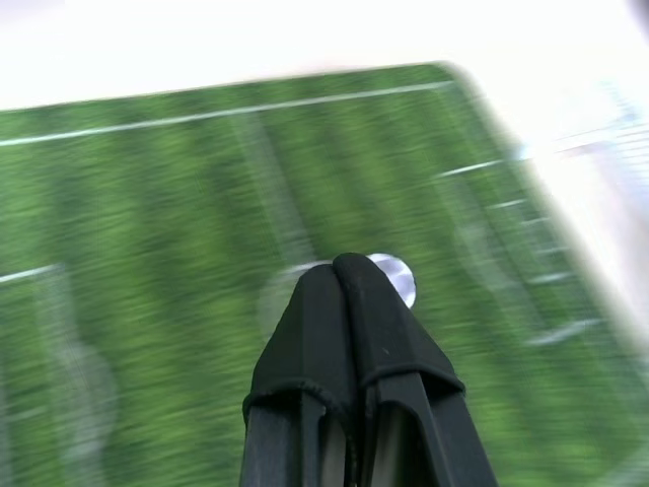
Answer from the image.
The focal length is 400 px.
Comparing the surface at x=580, y=386 and the surface at x=353, y=300, the smaller distance from the camera belongs to the surface at x=353, y=300.
Comparing the surface at x=107, y=99 and the surface at x=432, y=365, the smaller distance from the camera belongs to the surface at x=432, y=365.
Comparing the surface at x=214, y=325 and the surface at x=519, y=298, the smaller distance from the camera belongs to the surface at x=214, y=325.
From the lens, the surface at x=45, y=126 is about fifteen centimetres away.
